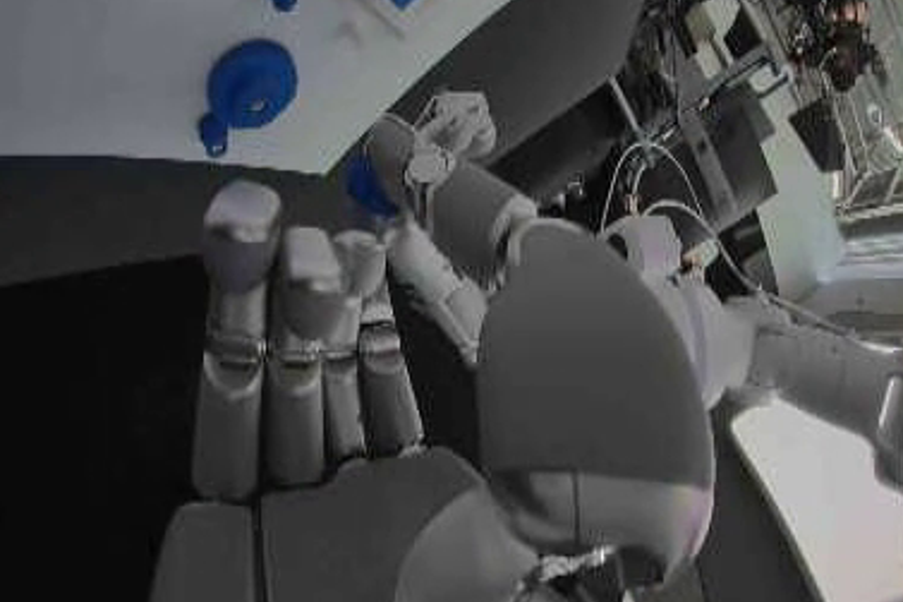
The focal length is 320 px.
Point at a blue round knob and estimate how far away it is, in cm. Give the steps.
Pixel: (252, 85)
Edge pixels: (252, 41), (252, 128)
Apparent size = 128 - 41 = 87 px
Actual size ≈ 4.7 cm
Depth = focal length × actual size / apparent size = 320 × 4.7 / 87 = 17.3 cm
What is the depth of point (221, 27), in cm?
13.9
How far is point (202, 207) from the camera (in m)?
0.275
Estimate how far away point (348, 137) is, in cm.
32.1
